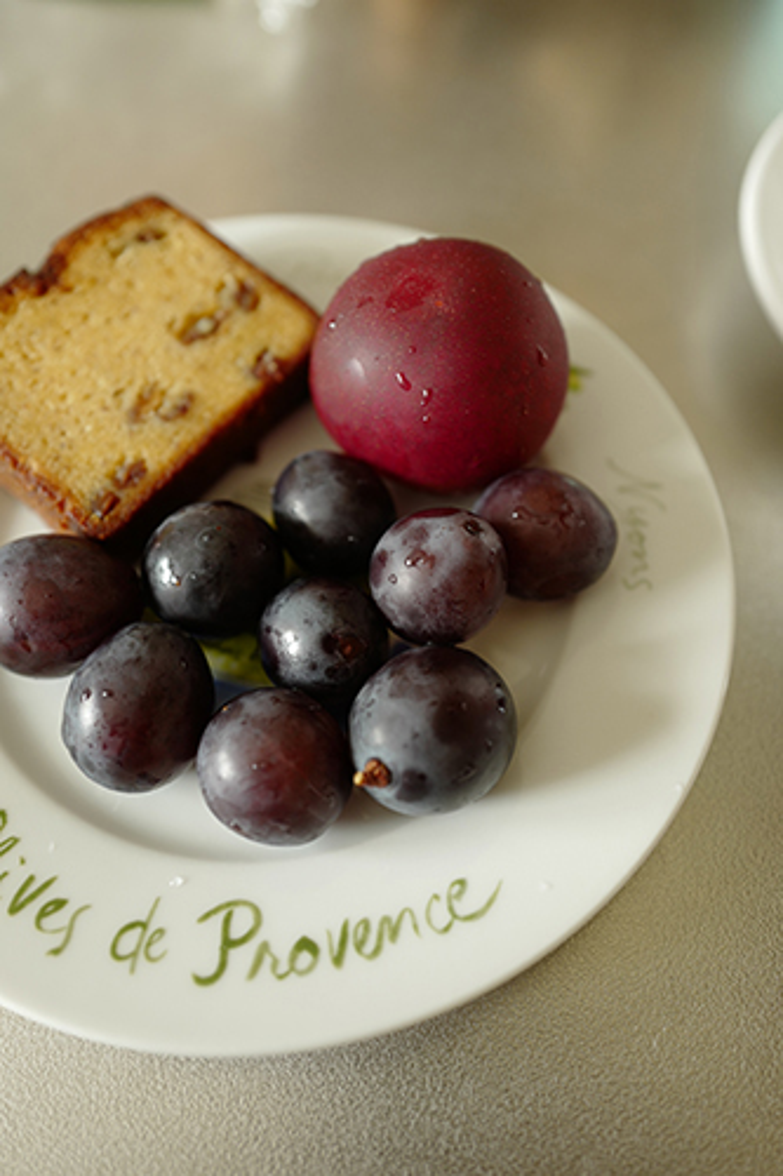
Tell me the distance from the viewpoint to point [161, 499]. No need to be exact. It's 0.23 m away.
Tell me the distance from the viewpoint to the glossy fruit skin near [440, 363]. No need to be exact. It's 0.21 m away.
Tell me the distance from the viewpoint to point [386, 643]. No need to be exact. It's 0.21 m away.
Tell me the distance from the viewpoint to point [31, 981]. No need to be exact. It's 0.19 m away.
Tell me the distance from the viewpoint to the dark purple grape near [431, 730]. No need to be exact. It's 0.19 m away.
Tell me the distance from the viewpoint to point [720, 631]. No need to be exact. It's 0.21 m away.
